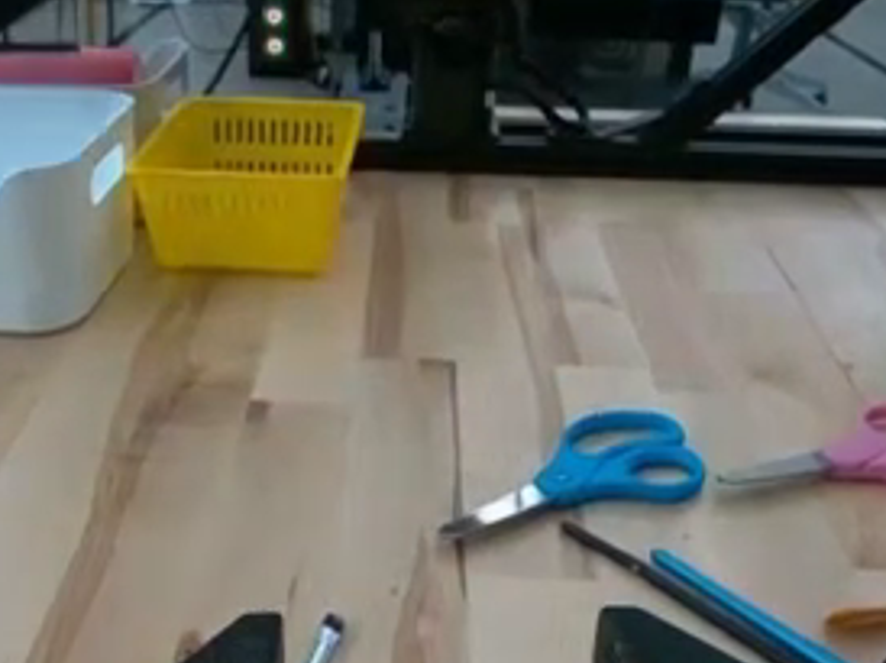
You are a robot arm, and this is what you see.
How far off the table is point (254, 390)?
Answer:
0 centimeters.
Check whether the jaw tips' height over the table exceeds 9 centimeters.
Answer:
Yes.
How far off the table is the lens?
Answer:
22 centimeters.
